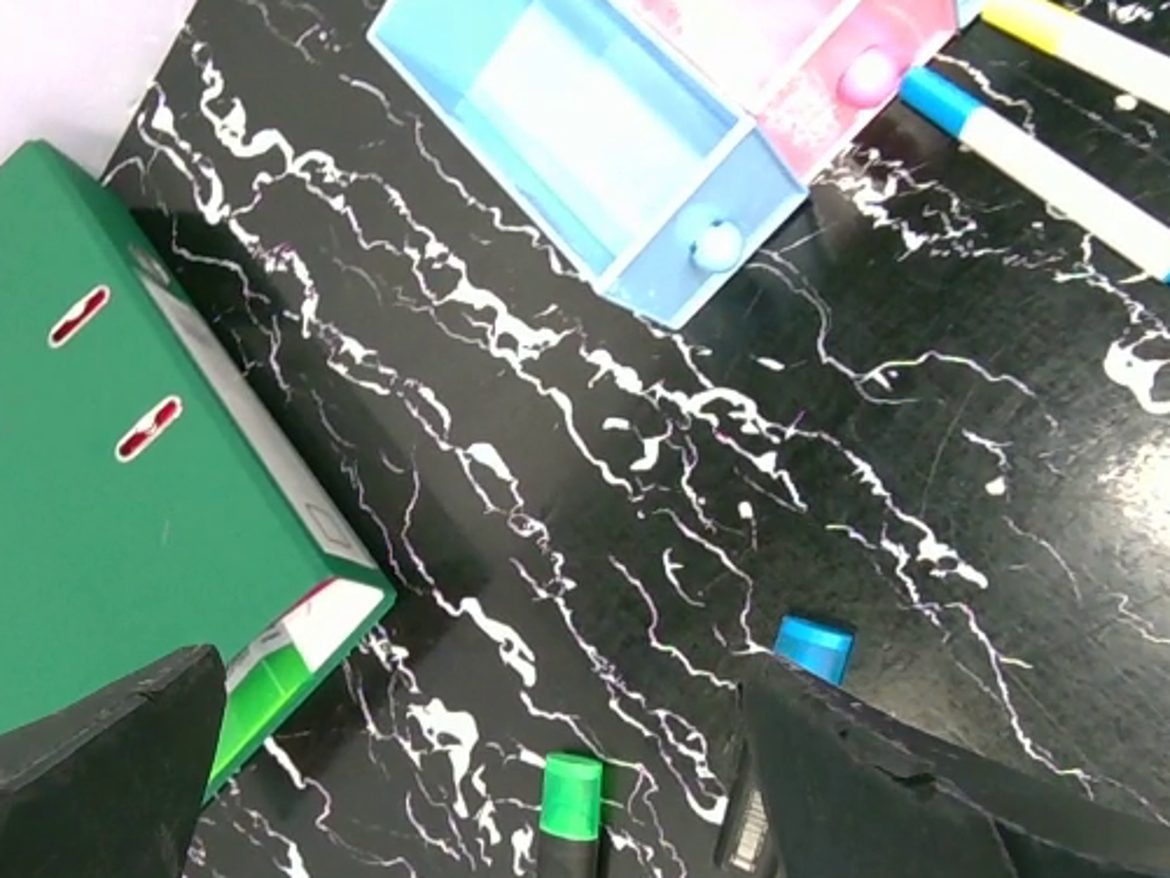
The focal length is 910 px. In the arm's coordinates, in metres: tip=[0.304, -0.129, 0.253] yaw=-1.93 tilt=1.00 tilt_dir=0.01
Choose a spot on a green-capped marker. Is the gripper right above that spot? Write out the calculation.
Green-capped marker: at (570, 778)
Spot straight below the gripper: (780, 621)
Gap right in the image ≈ -0.087 m
Gap up in the image ≈ -0.070 m
Image right, in the arm's axes = (cos(yaw), sin(yaw)) = (cos(-1.93), sin(-1.93)) = (-0.352, -0.936)
Image up, in the arm's axes = (-sin(yaw), cos(yaw)) = (0.936, -0.352)
Move = gap right * image right + gap up * image up = -0.087 * (-0.352, -0.936) + (-0.070) * (0.936, -0.352) = (-0.035, 0.106) m
Goal = tip + move = (0.304, -0.129) + (-0.035, 0.106) = (0.269, -0.023) m
Length of the move = sqrt((-0.035)^2 + 0.106^2) = 0.112 m
Lined up (within 0.02 m)? 0.112 >= 0.02, so no
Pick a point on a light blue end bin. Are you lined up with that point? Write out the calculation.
Light blue end bin: at (655, 136)
Spot straight below the gripper: (780, 621)
Gap right in the image ≈ -0.052 m
Gap up in the image ≈ 0.205 m
Image right, in the arm's axes = (cos(yaw), sin(yaw)) = (cos(-1.93), sin(-1.93)) = (-0.352, -0.936)
Image up, in the arm's axes = (-sin(yaw), cos(yaw)) = (0.936, -0.352)
Move = gap right * image right + gap up * image up = -0.052 * (-0.352, -0.936) + 0.205 * (0.936, -0.352) = (0.210, -0.023) m
Goal = tip + move = (0.304, -0.129) + (0.210, -0.023) = (0.514, -0.152) m
Length of the move = sqrt(0.210^2 + (-0.023)^2) = 0.211 m
Lined up (within 0.02 m)? 0.211 >= 0.02, so no
